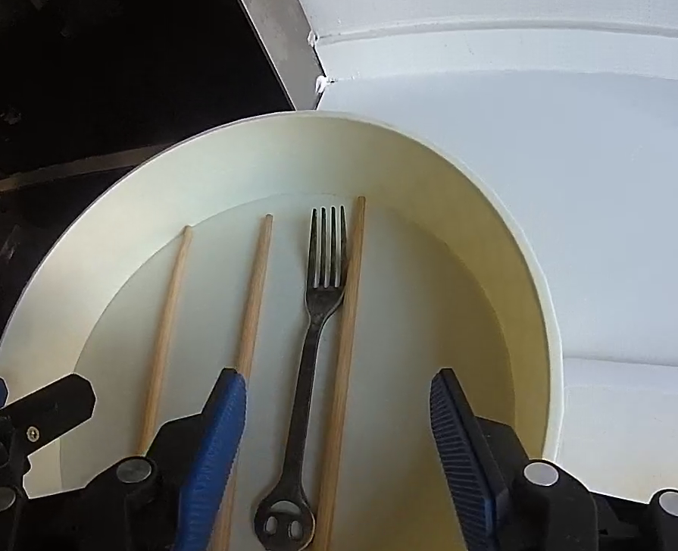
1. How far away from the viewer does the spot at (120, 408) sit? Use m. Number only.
0.237
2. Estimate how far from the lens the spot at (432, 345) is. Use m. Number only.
0.205
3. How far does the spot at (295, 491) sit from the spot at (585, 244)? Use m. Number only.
0.193
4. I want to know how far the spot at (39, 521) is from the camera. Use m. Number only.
0.063
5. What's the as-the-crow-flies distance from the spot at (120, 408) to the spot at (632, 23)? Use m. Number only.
0.437
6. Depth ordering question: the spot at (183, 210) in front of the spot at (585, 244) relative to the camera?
no
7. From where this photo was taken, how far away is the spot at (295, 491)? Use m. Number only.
0.185
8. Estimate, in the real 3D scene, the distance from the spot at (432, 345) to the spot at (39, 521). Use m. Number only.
0.172
